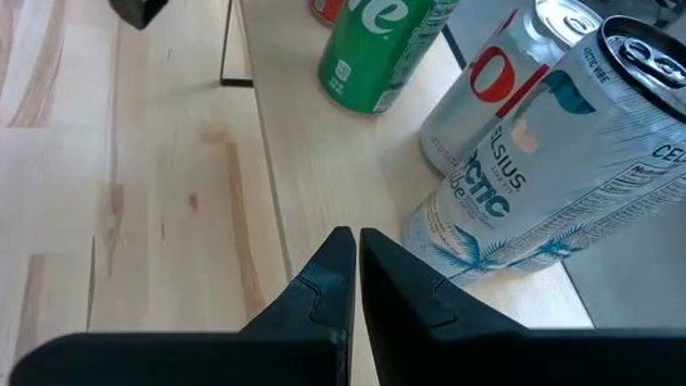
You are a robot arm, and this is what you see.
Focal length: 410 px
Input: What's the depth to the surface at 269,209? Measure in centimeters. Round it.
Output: 40
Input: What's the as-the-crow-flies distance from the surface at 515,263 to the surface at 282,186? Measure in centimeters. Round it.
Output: 15
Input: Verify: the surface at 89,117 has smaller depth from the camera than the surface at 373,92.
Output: No
